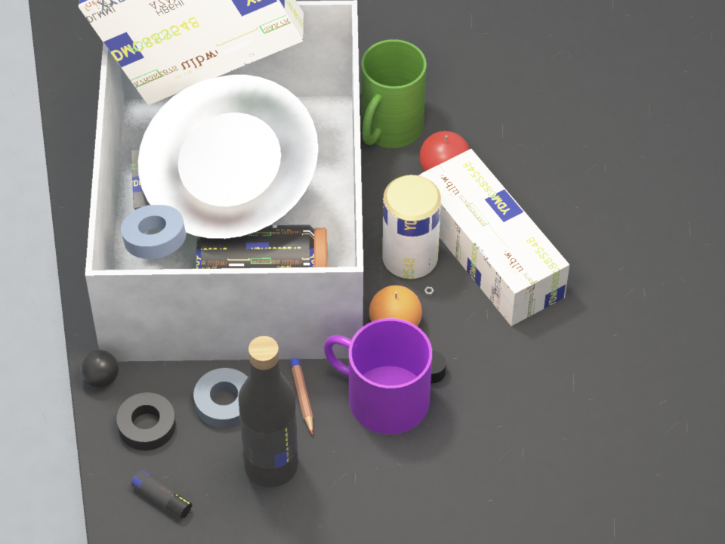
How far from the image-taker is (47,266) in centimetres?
326.4

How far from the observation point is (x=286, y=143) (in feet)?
7.593

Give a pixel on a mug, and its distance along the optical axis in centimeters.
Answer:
(393, 94), 241.3 centimeters

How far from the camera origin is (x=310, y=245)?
90.38 inches

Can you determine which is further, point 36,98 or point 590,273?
point 36,98

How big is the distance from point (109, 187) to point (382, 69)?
37.8cm

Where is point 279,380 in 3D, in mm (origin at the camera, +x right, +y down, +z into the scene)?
(-86, 112, 2084)

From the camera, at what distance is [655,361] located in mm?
2312

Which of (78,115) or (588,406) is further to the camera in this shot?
(78,115)

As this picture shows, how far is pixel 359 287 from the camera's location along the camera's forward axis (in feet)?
7.217

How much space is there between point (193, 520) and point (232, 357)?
0.212 metres

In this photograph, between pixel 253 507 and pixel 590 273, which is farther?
pixel 590 273

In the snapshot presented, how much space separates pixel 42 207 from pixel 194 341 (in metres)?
1.122

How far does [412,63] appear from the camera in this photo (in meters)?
2.468

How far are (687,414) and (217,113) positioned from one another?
642mm

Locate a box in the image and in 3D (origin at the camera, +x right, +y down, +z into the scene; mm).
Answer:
[497, 239], at (156, -37, 2329)

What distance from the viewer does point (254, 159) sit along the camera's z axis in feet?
7.598

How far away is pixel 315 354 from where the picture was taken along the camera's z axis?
2.306m

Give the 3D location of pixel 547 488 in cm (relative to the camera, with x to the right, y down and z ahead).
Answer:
(20.3, 23.8, 221.5)
